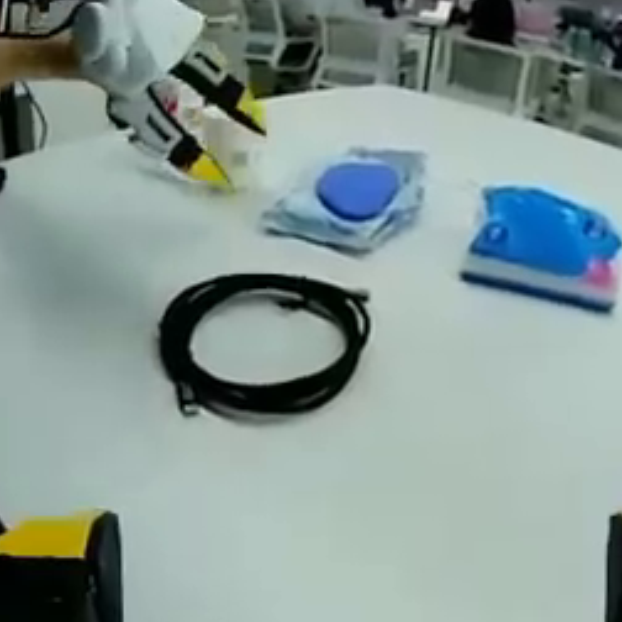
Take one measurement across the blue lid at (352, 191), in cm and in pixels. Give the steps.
True size ≈ 8.4 cm
Edges: (317, 191), (396, 191)
Apparent size = 396 - 317 = 79 px
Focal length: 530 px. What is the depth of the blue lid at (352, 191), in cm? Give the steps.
Depth = focal length * true size / apparent size = 530 * 8.4 / 79 = 56.4 cm
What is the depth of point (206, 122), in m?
0.51
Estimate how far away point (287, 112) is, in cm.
92.2
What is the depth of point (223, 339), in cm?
32.6
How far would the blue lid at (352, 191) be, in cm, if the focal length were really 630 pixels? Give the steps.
Depth = focal length * true size / apparent size = 630 * 8.4 / 79 = 67.0 cm
